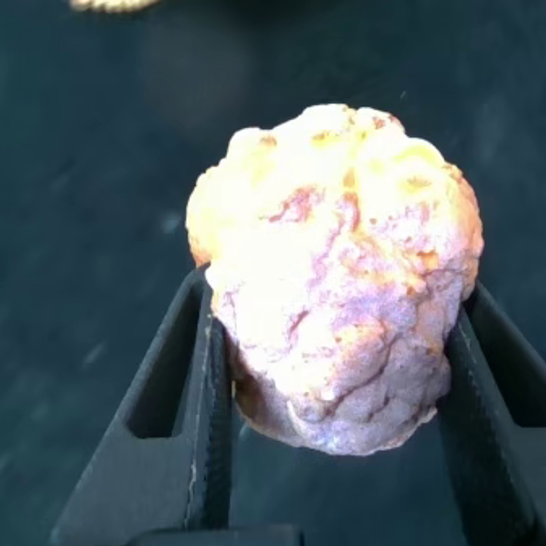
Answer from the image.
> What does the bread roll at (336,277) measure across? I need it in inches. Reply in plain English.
For the bread roll at (336,277), the width is 2.1 inches.
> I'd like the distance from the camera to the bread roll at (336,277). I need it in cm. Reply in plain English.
The distance from the camera to the bread roll at (336,277) is 8.9 centimeters.
